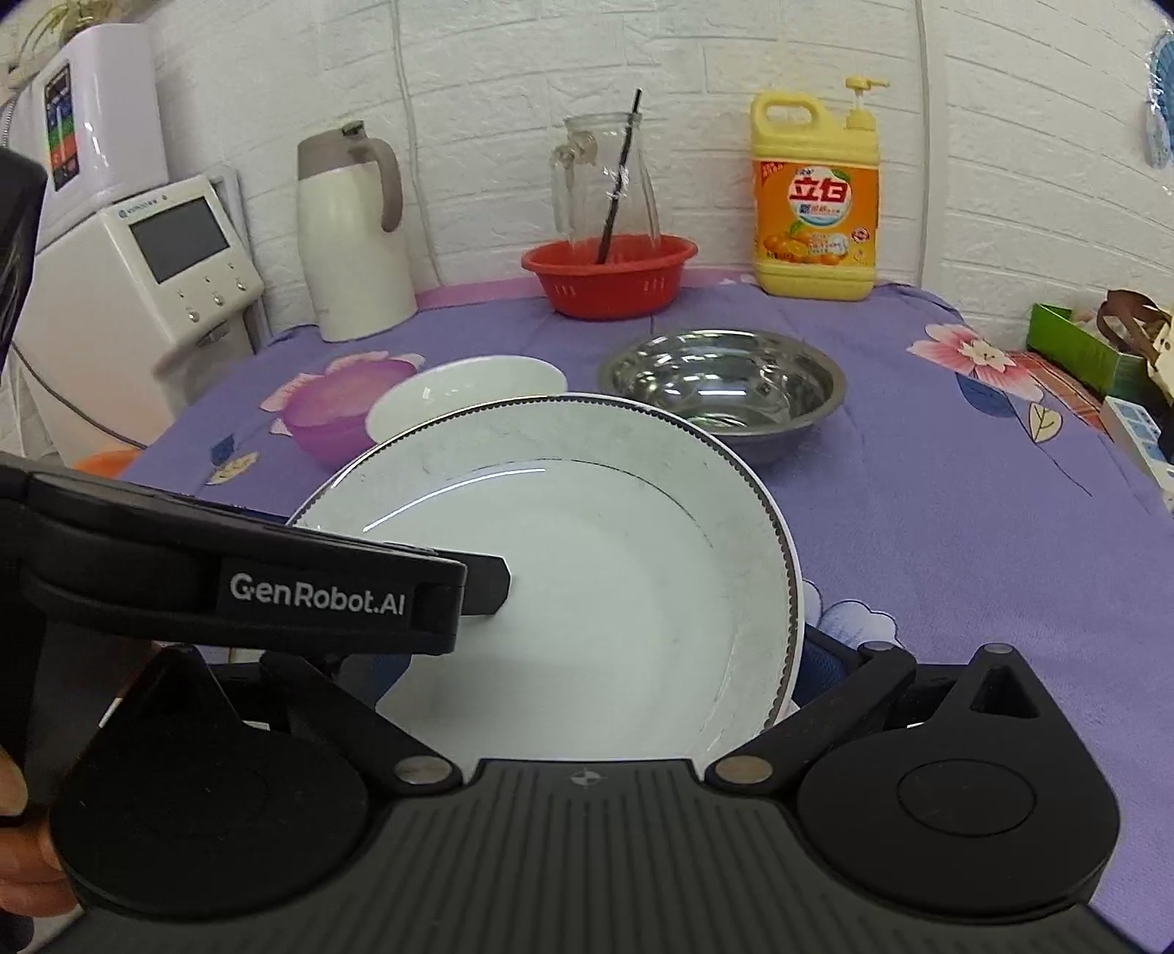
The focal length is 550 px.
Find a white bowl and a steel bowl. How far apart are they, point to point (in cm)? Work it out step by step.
White bowl: pixel (470, 382), depth: about 33.7 cm
Steel bowl: pixel (756, 389), depth: about 32.6 cm
Difference across the image: about 17.9 cm
Depth difference = 33.7 - 32.6 = 1.1 cm
Distance = sqrt(difference across the image^2 + depth difference^2) = sqrt(17.9^2 + 1.1^2) = 17.9 cm
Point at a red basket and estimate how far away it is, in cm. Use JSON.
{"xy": [617, 289], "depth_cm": 49.6}
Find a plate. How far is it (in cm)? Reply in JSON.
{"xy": [646, 630], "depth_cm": 14.3}
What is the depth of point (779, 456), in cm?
28.5
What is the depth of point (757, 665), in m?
0.115
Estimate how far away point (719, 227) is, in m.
0.620
